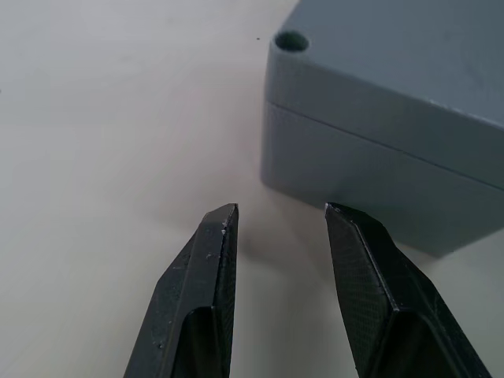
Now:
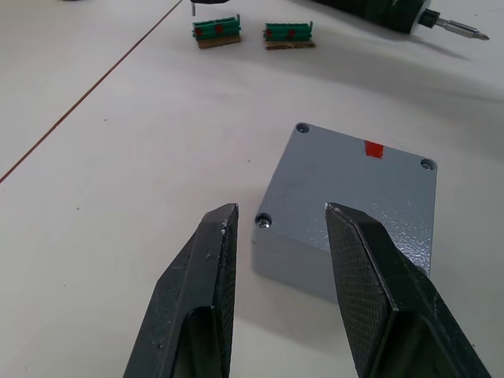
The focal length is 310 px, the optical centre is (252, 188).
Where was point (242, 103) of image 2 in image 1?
out of view
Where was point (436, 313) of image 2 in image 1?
on the gripper
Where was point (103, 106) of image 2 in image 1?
out of view
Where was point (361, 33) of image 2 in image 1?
out of view
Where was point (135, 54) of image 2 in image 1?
out of view
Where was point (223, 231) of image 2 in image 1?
on the gripper
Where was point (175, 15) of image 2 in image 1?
out of view
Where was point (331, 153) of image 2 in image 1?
out of view
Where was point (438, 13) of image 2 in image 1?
out of view
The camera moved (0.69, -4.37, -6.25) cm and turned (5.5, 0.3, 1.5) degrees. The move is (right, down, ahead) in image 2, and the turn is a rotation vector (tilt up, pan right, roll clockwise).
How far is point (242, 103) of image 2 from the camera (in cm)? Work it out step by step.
Match in image 1: out of view, so can't triangulate
Depth ≈ 26.4 cm
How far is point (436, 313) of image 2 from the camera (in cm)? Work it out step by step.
Match in image 1: it moves with the camera, so can't triangulate
Depth ≈ 5.8 cm
